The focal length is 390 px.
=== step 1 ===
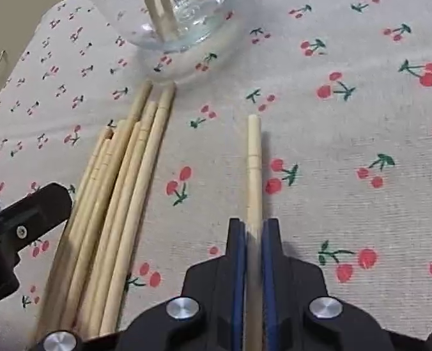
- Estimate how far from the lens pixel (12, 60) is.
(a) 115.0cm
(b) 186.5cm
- a
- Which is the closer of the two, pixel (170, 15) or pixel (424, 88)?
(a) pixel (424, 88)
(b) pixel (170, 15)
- a
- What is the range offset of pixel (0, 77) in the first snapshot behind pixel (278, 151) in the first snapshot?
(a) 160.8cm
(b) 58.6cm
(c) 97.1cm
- c
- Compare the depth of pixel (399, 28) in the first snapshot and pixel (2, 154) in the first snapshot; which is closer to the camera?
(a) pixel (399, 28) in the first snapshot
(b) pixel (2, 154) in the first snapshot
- a
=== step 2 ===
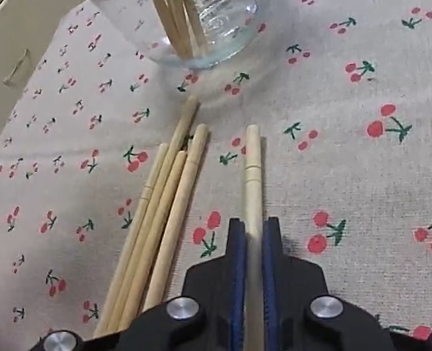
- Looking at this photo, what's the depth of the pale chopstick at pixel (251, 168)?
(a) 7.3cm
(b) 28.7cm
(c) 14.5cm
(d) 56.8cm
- c
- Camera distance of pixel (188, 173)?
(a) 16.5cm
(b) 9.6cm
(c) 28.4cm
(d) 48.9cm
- a
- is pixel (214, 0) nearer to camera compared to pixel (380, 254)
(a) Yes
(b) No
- b
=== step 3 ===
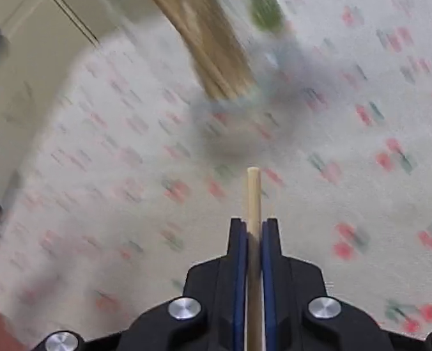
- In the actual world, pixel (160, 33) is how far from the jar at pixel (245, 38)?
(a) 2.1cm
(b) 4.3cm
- b
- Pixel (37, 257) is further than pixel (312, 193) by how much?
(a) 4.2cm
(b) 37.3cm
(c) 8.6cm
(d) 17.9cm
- c
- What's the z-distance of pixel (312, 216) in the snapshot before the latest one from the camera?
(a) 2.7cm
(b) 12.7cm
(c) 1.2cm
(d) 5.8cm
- b
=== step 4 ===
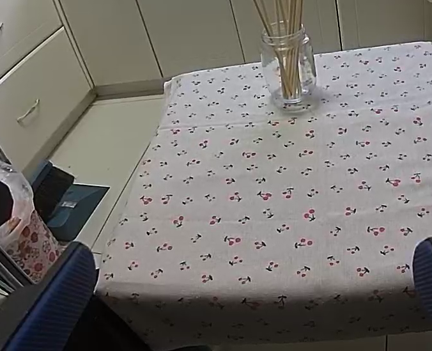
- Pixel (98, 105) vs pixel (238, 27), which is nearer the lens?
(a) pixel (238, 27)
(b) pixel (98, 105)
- a
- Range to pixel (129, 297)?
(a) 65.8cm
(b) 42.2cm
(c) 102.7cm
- b
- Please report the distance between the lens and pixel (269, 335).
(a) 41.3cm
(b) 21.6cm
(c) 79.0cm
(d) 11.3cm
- a
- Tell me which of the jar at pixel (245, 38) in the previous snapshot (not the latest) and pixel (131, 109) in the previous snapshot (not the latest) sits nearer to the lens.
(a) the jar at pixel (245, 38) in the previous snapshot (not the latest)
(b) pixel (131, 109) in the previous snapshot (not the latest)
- a
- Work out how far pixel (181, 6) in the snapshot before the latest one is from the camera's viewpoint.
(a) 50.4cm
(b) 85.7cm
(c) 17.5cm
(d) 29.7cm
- c
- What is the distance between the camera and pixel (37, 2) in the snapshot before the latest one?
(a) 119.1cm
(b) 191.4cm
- a
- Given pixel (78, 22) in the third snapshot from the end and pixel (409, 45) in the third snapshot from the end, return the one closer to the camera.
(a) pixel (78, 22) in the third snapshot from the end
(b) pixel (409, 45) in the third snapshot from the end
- b
